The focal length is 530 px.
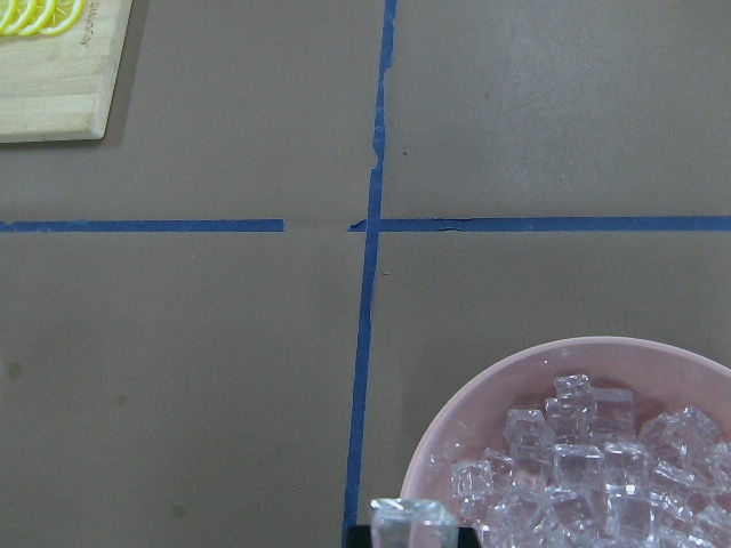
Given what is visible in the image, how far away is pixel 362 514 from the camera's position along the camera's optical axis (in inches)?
14.08

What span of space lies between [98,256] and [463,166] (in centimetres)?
31.5

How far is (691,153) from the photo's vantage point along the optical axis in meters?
0.360

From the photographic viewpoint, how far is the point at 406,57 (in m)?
0.427

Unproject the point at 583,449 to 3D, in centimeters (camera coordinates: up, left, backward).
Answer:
(-10.2, -12.5, -30.4)

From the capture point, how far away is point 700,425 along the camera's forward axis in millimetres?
282

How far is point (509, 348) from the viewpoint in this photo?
360 mm

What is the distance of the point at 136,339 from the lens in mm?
428

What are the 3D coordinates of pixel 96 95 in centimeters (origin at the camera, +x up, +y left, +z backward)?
(15.9, 24.2, -47.3)

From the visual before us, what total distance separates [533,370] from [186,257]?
0.289m

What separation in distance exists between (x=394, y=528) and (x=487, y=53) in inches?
14.54

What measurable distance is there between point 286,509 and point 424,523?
25.4cm

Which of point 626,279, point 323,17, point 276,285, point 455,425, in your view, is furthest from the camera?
point 323,17

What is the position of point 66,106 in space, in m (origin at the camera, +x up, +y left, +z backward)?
(0.150, 0.272, -0.478)

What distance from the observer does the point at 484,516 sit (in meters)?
0.302

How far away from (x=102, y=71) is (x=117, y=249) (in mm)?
167

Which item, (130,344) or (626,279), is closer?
(626,279)

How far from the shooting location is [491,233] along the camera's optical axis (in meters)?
0.380

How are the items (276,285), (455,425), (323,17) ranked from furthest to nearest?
(323,17)
(276,285)
(455,425)

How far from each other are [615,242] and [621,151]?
0.067 m

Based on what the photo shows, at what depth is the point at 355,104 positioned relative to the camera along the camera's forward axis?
1.404 feet

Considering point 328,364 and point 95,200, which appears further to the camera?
point 95,200
